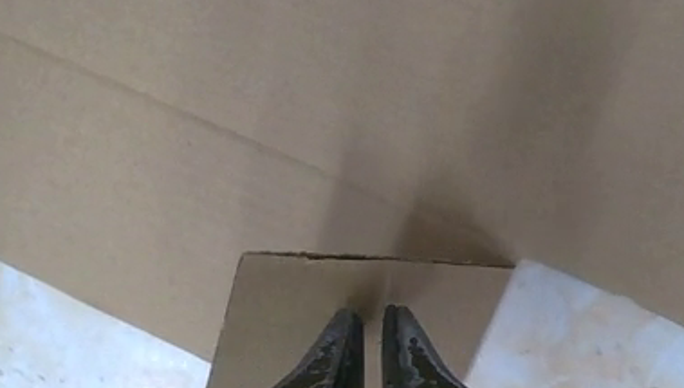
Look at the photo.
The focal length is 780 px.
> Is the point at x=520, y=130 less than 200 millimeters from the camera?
Yes.
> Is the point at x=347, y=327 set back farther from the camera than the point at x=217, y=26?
No.
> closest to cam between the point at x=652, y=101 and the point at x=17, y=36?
point at x=652, y=101
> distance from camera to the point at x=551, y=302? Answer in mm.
158
